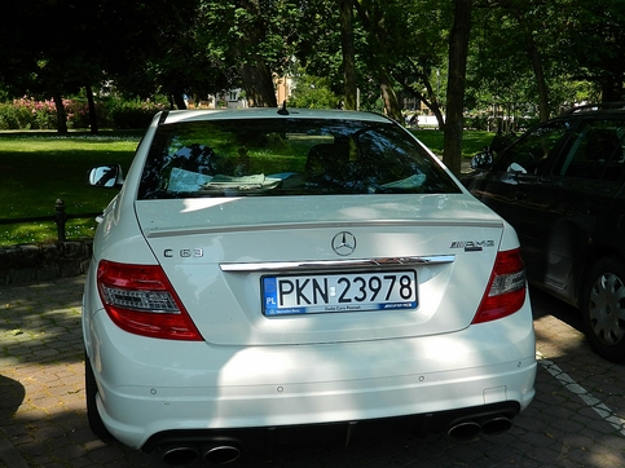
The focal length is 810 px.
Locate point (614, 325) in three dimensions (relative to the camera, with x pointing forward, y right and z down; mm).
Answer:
(5599, 2105, 637)

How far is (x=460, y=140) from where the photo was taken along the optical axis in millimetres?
11626

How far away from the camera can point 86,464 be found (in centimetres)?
407

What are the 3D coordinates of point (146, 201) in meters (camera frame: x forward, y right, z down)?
(3.73, -0.76, -0.15)

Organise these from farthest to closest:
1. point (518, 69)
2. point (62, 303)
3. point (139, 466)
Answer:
point (518, 69)
point (62, 303)
point (139, 466)

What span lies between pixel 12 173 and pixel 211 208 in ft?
55.8

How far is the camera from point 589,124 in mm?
6436

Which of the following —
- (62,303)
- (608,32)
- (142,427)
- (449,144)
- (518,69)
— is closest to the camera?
(142,427)

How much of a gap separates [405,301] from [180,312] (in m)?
0.93

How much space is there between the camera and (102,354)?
131 inches

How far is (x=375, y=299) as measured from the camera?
3.33 metres

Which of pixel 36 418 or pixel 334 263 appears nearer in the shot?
pixel 334 263

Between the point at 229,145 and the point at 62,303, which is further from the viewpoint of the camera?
the point at 62,303

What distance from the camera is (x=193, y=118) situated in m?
4.75

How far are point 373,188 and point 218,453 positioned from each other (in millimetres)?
1513

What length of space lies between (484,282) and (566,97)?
6555 cm

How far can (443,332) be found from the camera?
3376 millimetres

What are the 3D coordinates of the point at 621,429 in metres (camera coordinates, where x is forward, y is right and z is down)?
(4.51, 1.74, 1.10)

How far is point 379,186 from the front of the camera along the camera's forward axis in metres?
4.04

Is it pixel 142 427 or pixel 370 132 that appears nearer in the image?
pixel 142 427

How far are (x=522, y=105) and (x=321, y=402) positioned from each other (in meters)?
66.6

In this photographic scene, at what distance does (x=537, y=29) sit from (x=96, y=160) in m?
12.9

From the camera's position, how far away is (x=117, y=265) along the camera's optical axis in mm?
3305
